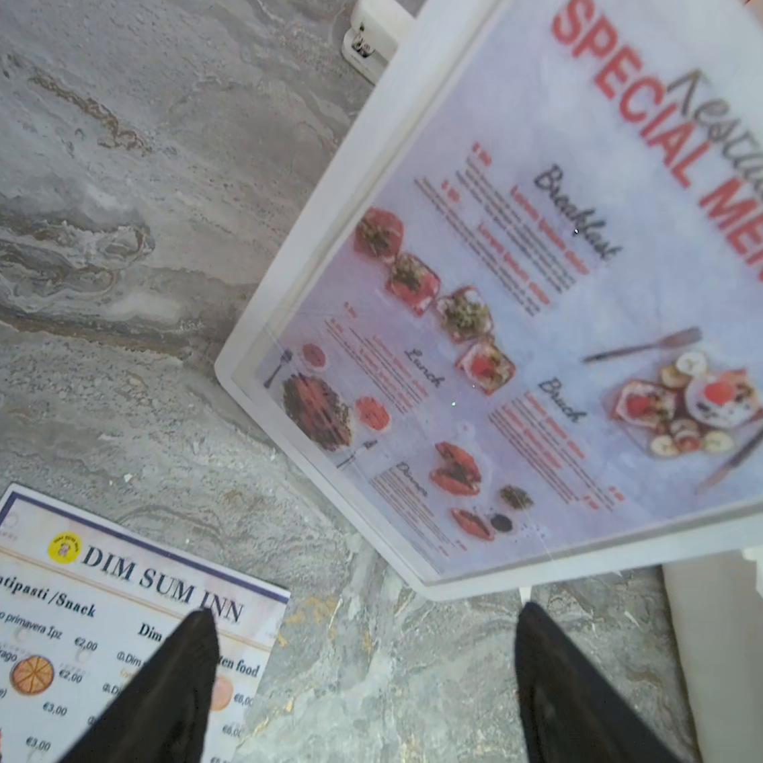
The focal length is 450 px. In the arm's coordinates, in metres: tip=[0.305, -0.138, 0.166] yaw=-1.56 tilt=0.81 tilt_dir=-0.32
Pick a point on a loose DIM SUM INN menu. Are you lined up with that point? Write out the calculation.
Loose DIM SUM INN menu: pixel (94, 654)
Spot straight below the gripper: (269, 559)
Gap right in the image ≈ -0.075 m
Gap up in the image ≈ -0.034 m
Image right, in the arm's axes = (cos(yaw), sin(yaw)) = (cos(-1.56), sin(-1.56)) = (0.011, -1.000)
Image up, in the arm's axes = (-sin(yaw), cos(yaw)) = (1.000, 0.011)
Move = gap right × image right + gap up × image up = -0.075 × (0.011, -1.000) + (-0.034) × (1.000, 0.011) = (-0.035, 0.075) m
Goal = tip + move = (0.305, -0.138) + (-0.035, 0.075) = (0.270, -0.063) m
Distance to move = √((-0.035)² + 0.075²) = 0.083 m
Lined up (within 0.02 m)? 0.083 ≥ 0.02, so no
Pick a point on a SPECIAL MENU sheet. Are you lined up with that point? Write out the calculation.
SPECIAL MENU sheet: pixel (596, 291)
Spot straight below the gripper: (269, 559)
Gap right in the image ≈ 0.059 m
Gap up in the image ≈ 0.072 m
Image right, in the arm's axes = (cos(yaw), sin(yaw)) = (cos(-1.56), sin(-1.56)) = (0.011, -1.000)
Image up, in the arm's axes = (-sin(yaw), cos(yaw)) = (1.000, 0.011)
Move = gap right × image right + gap up × image up = 0.059 × (0.011, -1.000) + 0.072 × (1.000, 0.011) = (0.073, -0.058) m
Goal = tip + move = (0.305, -0.138) + (0.073, -0.058) = (0.378, -0.196) m
Distance to move = √(0.073² + (-0.058)²) = 0.093 m
Lined up (within 0.02 m)? 0.093 ≥ 0.02, so no
